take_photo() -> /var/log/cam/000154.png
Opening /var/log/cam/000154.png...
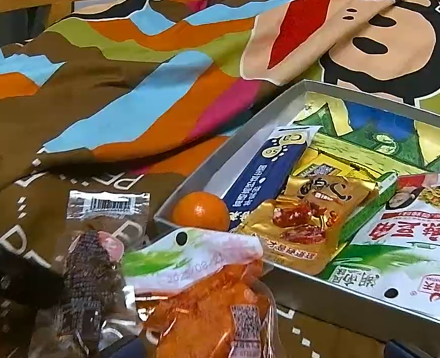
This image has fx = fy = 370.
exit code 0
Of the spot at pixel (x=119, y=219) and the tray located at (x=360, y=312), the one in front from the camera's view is the tray located at (x=360, y=312).
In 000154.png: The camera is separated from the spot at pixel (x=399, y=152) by 32.1 cm.
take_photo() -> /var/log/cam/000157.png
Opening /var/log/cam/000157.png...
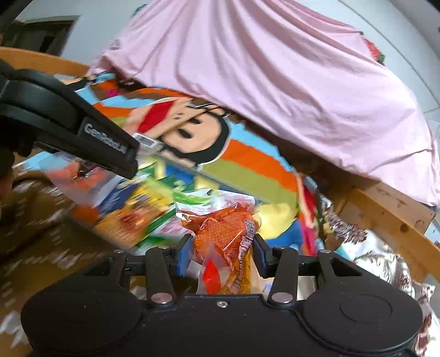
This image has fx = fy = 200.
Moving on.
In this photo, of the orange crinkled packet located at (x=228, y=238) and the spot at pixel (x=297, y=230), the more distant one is the spot at pixel (x=297, y=230).
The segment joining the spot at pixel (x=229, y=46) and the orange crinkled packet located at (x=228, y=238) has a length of 79.3 cm.
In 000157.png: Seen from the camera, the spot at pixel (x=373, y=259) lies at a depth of 32.2 cm.
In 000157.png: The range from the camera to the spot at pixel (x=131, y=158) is 11.5 cm.
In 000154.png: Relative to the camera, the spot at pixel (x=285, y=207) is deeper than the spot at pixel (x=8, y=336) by 8.8 cm.
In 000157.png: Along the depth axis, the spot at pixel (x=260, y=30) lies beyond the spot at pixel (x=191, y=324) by 56.8 cm.
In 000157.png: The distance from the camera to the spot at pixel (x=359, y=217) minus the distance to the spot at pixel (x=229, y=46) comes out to -10.0 cm.
